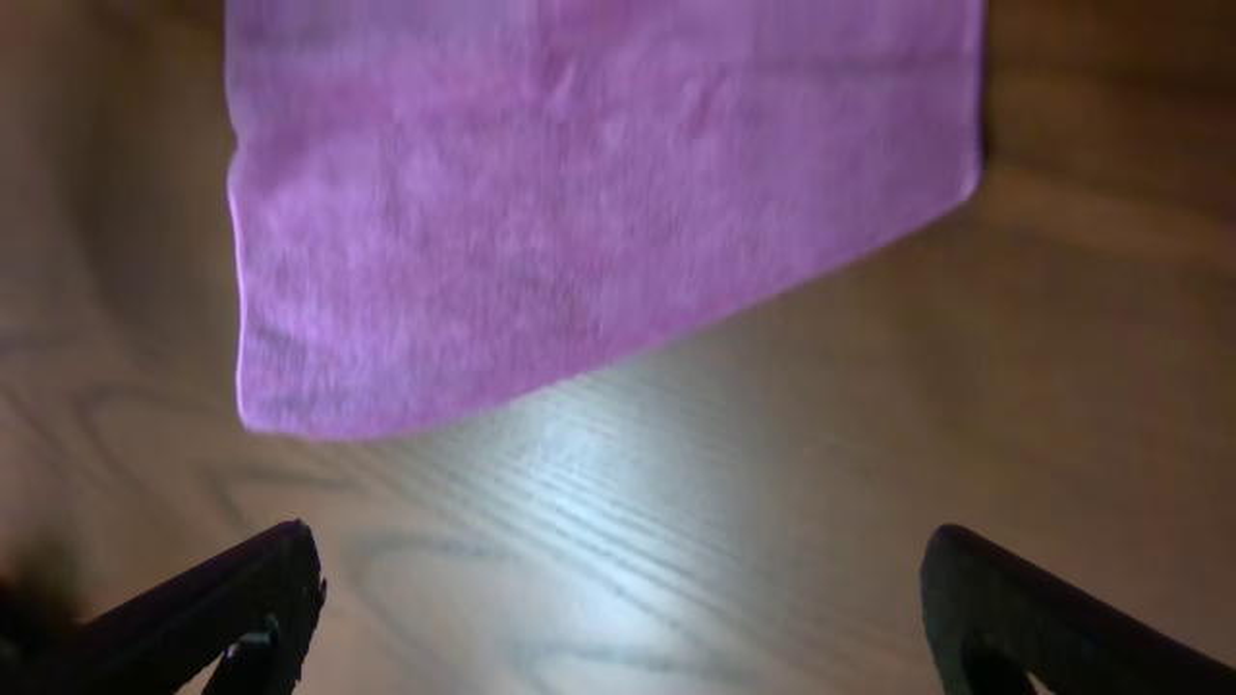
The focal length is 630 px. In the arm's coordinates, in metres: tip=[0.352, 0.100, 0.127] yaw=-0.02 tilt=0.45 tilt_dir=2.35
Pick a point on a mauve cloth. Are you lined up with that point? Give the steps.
Mauve cloth: at (547, 174)
Where the gripper would land: (741, 400)
Offset right in the picture ~ -0.073 m
Offset up in the picture ~ 0.082 m
Picture right, in the arm's axes = (cos(yaw), sin(yaw)) = (cos(-0.02), sin(-0.02)) = (1.000, -0.020)
Picture up, in the arm's axes = (-sin(yaw), cos(yaw)) = (0.020, 1.000)
Move = offset right * picture right + offset up * picture up = -0.073 * (1.000, -0.020) + 0.082 * (0.020, 1.000) = (-0.071, 0.083) m
New position = tip + move = (0.352, 0.100) + (-0.071, 0.083) = (0.281, 0.183) m
Distance to move = sqrt((-0.071)**2 + 0.083**2) = 0.109 m
Lined up (within 0.02 m)? 0.109 >= 0.02, so no
